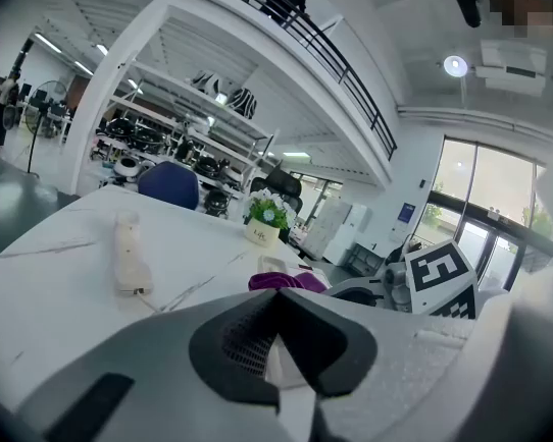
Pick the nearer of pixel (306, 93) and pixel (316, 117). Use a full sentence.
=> Of pixel (306, 93) and pixel (316, 117), the shallower in depth is pixel (306, 93).
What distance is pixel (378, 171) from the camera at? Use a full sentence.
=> From where the picture was taken, pixel (378, 171) is about 2.91 meters away.
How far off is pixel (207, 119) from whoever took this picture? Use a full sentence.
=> The estimated depth of pixel (207, 119) from the camera is 1.46 meters.
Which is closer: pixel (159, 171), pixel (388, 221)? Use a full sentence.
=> Between pixel (159, 171) and pixel (388, 221), the one that comes first in depth is pixel (159, 171).
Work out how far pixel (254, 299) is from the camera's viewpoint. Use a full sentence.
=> The estimated depth of pixel (254, 299) from the camera is 0.09 meters.
